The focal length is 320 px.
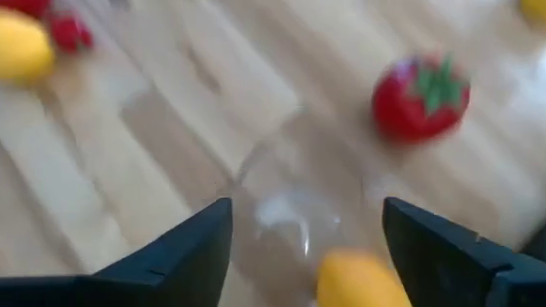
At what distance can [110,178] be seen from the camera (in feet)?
0.877

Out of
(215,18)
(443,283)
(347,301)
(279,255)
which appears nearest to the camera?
(443,283)

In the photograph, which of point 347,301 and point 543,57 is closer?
point 347,301

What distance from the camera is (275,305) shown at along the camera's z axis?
23.6cm

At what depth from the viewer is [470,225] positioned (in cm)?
24.5

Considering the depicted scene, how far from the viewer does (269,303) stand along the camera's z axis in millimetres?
237

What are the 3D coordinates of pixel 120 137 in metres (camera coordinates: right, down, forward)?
(-0.131, -0.014, 0.276)

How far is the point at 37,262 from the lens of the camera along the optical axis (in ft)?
0.826

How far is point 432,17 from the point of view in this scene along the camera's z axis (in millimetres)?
295

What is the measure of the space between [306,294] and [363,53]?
213 millimetres

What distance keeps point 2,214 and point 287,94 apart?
10.03 inches

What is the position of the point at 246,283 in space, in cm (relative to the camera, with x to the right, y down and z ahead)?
(-2.0, 9.9, 24.1)

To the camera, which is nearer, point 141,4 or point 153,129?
point 153,129

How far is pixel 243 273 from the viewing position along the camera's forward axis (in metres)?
0.243

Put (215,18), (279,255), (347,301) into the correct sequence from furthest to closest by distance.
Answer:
(215,18), (279,255), (347,301)

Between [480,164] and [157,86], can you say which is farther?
[157,86]

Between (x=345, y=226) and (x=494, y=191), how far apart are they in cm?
12.8

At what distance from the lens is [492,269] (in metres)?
0.059

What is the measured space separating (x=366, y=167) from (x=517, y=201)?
0.410 feet

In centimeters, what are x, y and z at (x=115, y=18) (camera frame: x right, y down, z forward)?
(-15.0, -12.9, 30.7)

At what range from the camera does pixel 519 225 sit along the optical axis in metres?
0.243

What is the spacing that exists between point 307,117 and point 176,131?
11.3 centimetres

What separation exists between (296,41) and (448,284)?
0.262 m
